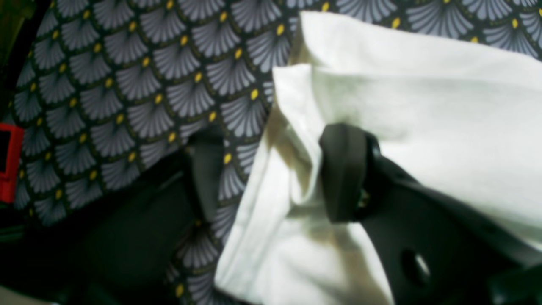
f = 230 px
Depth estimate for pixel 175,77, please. I'd say 0.165 metres.
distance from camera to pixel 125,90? Estimated at 0.171 metres.
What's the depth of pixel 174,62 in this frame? Roughly 0.166 metres from the viewpoint.
